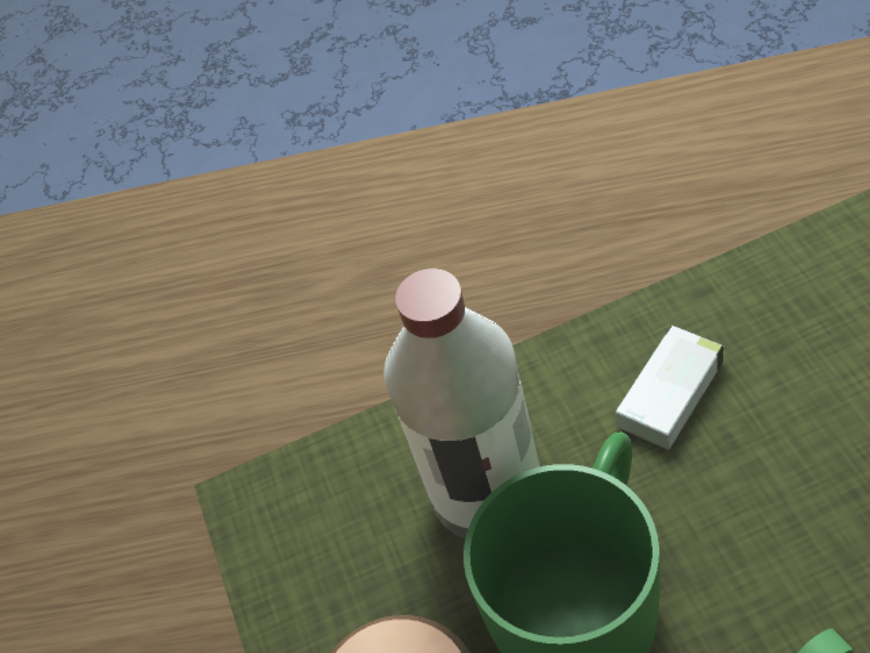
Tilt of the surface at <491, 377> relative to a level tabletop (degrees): 62°
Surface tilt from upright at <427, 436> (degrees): 0°
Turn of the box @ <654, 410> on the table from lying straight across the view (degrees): 56°
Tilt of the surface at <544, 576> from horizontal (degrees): 0°
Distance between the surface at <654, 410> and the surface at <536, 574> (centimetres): 11.5 cm
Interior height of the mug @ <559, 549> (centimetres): 7.6 cm
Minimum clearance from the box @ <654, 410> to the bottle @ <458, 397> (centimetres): 5.2 cm
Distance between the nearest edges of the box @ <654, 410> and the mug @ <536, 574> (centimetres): 3.3 cm
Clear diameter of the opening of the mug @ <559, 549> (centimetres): 8.7 cm
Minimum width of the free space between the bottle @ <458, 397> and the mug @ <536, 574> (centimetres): 1.2 cm
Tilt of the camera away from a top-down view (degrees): 38°
